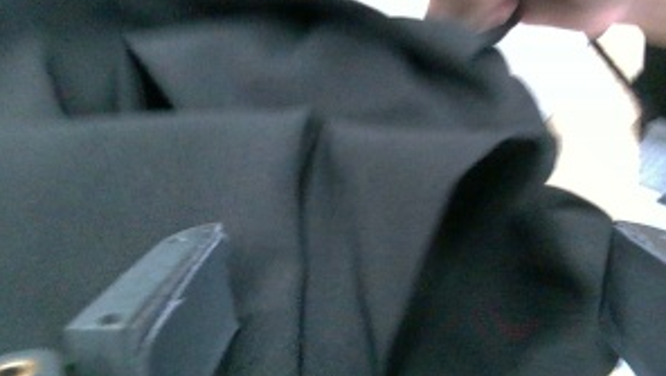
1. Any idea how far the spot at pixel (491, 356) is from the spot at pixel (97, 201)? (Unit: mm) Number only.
132
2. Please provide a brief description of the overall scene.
A large piece of dark fabric with several folds fills most of the view, and part of a person's hand is visible at the top, right of centre. Grey gripper jaws appear at the lower left and the right edge. The image is somewhat blurry, with a very bright area in the background at the upper right.
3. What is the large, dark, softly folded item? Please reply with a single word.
Fabric
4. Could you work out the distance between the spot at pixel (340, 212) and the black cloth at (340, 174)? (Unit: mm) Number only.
12
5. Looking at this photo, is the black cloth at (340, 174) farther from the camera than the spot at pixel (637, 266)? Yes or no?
Yes.
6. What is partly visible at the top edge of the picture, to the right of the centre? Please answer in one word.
Hand
